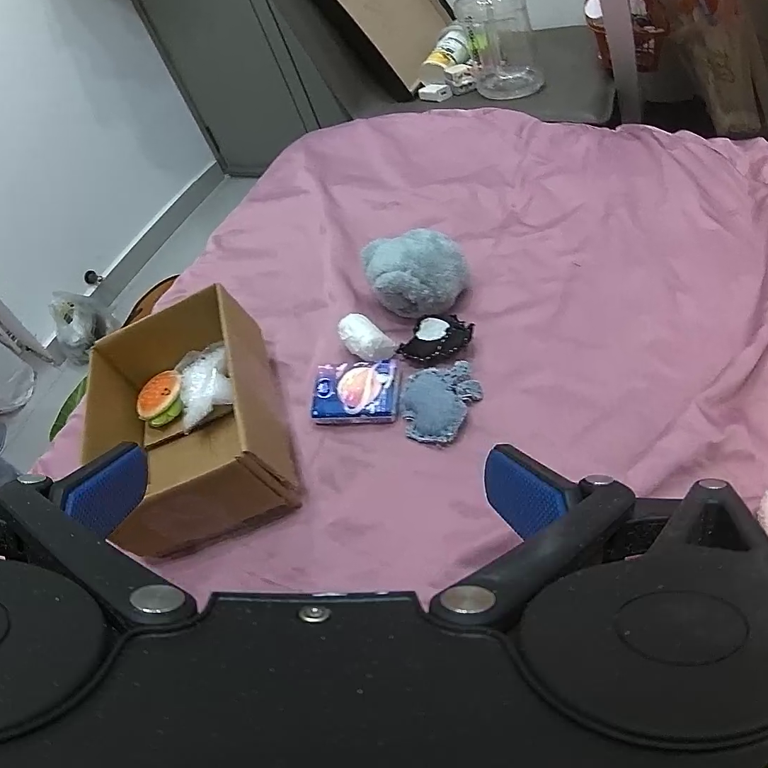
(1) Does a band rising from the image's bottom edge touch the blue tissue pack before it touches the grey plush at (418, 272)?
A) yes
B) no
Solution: A
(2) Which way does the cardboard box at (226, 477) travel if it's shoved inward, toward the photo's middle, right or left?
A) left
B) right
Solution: B
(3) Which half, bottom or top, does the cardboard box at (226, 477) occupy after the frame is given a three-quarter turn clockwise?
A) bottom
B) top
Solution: A
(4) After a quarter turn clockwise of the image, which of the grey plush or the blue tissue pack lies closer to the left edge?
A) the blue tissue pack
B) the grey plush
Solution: A
